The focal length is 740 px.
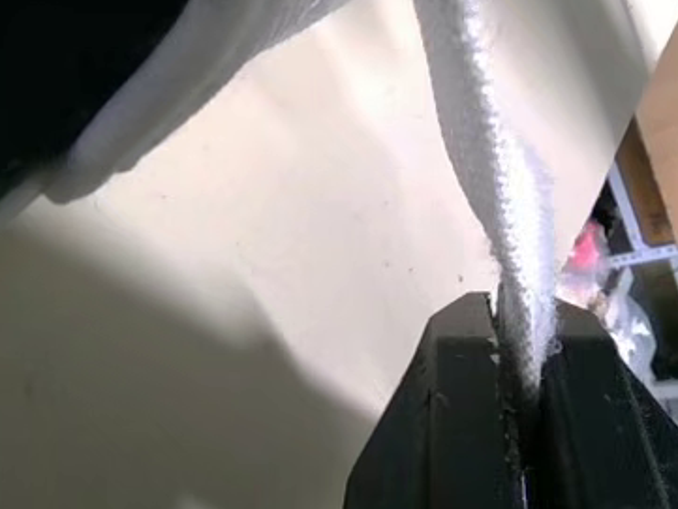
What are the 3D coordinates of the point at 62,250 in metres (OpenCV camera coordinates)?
(-0.038, 0.000, 0.108)

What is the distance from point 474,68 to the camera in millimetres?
64

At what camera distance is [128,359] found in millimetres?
114

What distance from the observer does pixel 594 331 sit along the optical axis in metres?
0.075

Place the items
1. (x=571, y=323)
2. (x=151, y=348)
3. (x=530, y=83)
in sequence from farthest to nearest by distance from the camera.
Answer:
1. (x=530, y=83)
2. (x=151, y=348)
3. (x=571, y=323)

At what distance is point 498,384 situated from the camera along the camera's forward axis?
2.72 inches

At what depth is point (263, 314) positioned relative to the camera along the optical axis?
0.440ft

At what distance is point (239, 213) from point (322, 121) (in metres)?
0.030

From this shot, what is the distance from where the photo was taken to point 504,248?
72 mm

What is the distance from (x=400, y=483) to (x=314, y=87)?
0.333ft

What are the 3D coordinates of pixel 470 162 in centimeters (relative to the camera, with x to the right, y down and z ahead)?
(1.3, -0.9, 7.0)

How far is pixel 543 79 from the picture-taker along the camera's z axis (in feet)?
0.759

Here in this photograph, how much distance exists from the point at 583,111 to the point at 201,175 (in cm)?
16.8

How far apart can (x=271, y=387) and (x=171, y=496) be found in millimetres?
25

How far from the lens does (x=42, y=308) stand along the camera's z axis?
4.13 inches

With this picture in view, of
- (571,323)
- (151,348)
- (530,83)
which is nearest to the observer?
(571,323)

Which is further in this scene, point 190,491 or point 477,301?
point 190,491

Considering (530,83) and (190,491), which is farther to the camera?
(530,83)

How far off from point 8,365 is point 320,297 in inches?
2.30

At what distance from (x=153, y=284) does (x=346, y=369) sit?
1.75 inches

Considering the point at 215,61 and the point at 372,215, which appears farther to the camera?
the point at 372,215

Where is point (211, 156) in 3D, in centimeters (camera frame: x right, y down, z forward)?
(-2.1, -1.7, 13.0)

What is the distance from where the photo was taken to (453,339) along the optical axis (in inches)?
2.97
